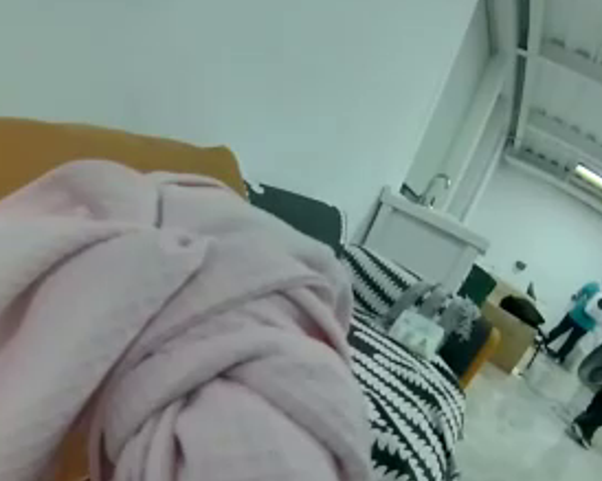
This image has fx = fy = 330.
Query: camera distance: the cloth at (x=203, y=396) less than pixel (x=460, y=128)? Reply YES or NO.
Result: YES.
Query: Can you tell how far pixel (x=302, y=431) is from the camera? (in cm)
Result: About 7.3 centimetres.
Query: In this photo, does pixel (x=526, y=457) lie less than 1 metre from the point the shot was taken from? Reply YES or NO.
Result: NO.
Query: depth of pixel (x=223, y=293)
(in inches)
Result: About 3.9 inches.
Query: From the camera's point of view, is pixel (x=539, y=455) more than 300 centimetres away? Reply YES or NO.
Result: NO.
